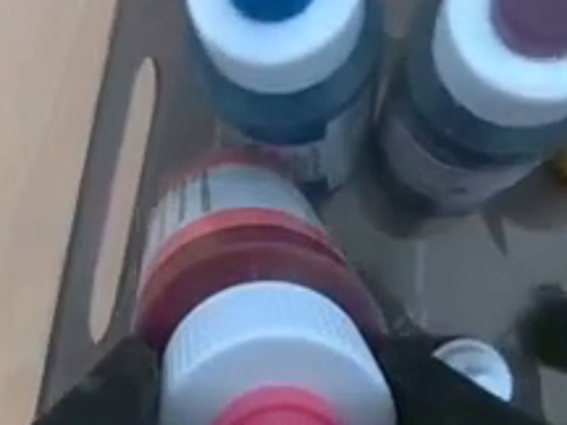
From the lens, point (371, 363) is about 9 cm away.
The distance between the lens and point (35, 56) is 23 cm.
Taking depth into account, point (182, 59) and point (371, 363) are 15 cm apart.
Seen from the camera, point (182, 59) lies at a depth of 23 cm.
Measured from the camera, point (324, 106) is 14 cm away.
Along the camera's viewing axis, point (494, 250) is 22 cm out.
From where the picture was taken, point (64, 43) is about 24 cm away.
